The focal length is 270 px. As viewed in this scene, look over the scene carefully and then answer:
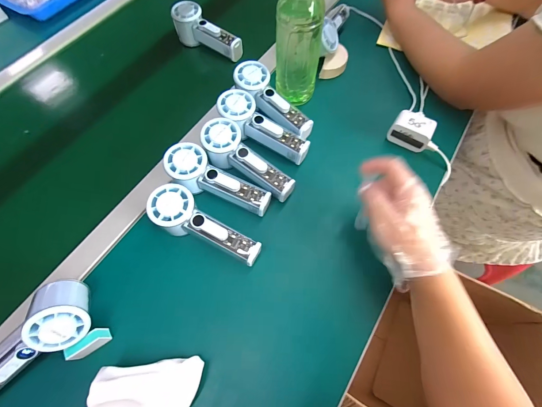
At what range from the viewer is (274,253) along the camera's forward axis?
1.236 ft

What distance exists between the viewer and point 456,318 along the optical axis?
27.3 cm

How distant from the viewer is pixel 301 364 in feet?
1.08

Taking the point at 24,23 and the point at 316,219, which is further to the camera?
the point at 24,23

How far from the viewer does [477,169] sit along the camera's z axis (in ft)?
1.73

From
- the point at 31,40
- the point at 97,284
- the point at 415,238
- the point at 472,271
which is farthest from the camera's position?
the point at 472,271

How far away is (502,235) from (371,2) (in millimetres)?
561

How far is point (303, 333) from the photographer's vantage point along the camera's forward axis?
1.140 ft

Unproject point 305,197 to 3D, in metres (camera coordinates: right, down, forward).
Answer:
(0.052, -0.009, 0.402)

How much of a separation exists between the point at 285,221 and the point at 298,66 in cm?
23.2

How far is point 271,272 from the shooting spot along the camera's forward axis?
370mm

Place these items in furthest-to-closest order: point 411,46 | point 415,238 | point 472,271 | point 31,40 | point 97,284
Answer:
point 472,271 > point 31,40 > point 411,46 > point 97,284 > point 415,238

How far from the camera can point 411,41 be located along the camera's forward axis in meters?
0.49

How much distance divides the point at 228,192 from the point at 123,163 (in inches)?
14.45

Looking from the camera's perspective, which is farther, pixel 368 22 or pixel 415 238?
pixel 368 22

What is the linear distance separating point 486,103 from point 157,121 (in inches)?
24.91

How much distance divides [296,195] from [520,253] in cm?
59.2

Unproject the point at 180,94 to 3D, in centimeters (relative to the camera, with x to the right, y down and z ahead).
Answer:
(-20.9, -25.2, 61.9)

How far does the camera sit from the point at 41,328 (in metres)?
0.27

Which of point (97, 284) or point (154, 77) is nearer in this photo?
point (97, 284)

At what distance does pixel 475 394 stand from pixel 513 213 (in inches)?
15.01

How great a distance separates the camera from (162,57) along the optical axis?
0.58 metres

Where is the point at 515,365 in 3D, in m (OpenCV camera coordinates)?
(0.581, 0.386, 0.626)
